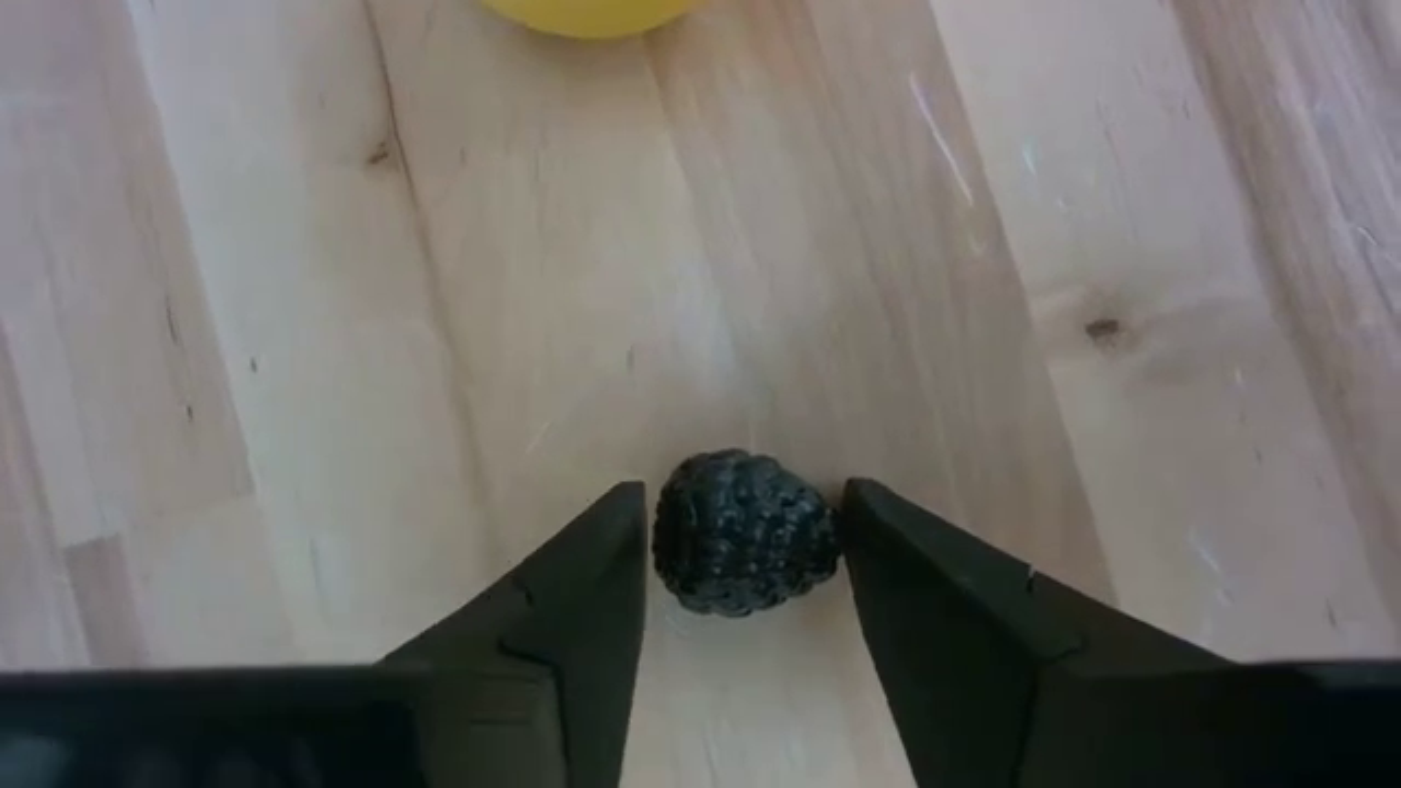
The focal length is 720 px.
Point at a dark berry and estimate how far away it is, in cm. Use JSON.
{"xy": [747, 550], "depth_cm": 9.6}
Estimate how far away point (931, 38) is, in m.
0.103
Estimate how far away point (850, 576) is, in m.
0.107
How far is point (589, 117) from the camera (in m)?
0.112
